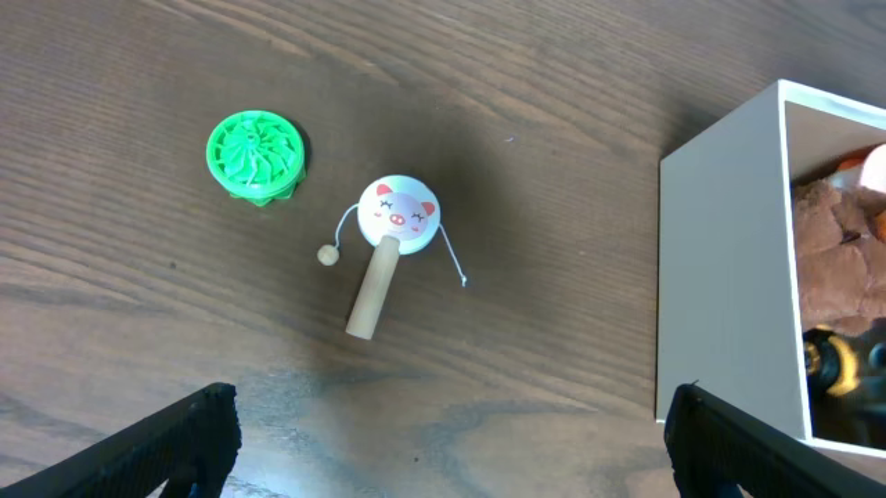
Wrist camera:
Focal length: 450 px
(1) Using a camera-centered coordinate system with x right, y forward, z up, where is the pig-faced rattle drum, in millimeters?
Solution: -29, 272, 26
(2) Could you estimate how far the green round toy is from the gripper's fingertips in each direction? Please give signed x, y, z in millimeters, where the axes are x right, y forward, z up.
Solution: -104, 152, 91
